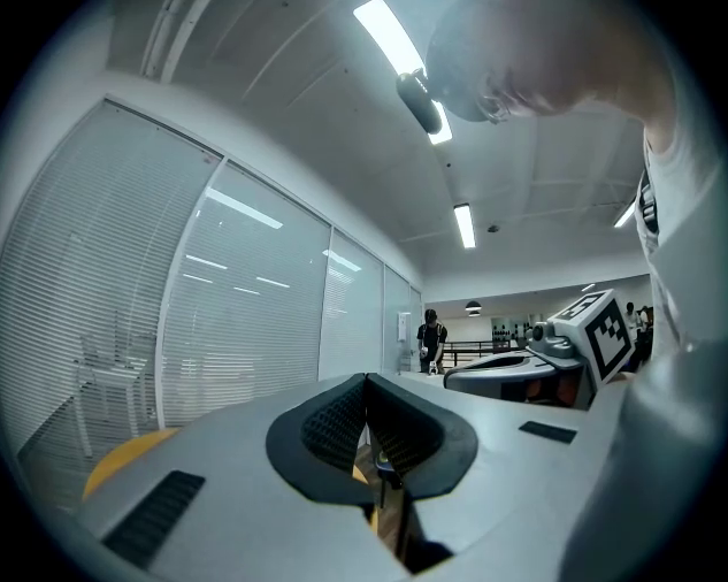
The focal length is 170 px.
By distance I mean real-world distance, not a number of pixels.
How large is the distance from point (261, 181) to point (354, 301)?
141.4cm

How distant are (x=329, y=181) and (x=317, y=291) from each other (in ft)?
4.070

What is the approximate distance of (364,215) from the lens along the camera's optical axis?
2.212m

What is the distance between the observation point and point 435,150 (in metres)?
1.889

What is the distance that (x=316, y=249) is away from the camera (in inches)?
59.30

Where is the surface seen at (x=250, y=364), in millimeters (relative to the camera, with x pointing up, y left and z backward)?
(-465, 720, -935)

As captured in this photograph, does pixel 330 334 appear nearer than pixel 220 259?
No

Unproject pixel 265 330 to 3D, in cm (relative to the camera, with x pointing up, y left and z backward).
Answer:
(-26.7, 66.2, -105.5)

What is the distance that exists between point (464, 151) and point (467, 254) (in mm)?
2323

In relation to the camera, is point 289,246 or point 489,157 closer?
point 289,246

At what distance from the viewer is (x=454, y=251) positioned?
3.759m

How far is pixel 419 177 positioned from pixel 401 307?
210.2 cm

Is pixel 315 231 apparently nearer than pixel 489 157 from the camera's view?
Yes

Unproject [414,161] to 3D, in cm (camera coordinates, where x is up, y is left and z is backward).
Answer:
(184.0, -72.1, -208.2)

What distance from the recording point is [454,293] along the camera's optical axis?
144.33 inches

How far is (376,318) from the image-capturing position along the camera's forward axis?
217.7 cm

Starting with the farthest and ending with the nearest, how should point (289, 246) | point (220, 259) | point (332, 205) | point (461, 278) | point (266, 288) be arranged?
point (461, 278) > point (332, 205) > point (289, 246) > point (266, 288) > point (220, 259)

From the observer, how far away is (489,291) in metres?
3.289

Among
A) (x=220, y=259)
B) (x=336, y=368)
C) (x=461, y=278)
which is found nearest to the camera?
(x=220, y=259)

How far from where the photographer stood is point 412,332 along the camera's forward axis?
313.8 cm

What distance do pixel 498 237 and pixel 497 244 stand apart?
0.163 metres

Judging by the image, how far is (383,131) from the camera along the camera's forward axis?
169.4 cm

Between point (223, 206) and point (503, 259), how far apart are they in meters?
4.576
